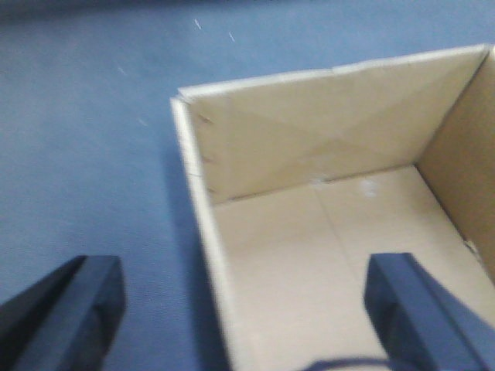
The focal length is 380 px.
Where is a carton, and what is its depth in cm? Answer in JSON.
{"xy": [322, 169], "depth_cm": 47.4}
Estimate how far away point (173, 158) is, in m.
0.55
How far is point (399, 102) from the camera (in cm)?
40.6
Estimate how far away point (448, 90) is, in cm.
41.1
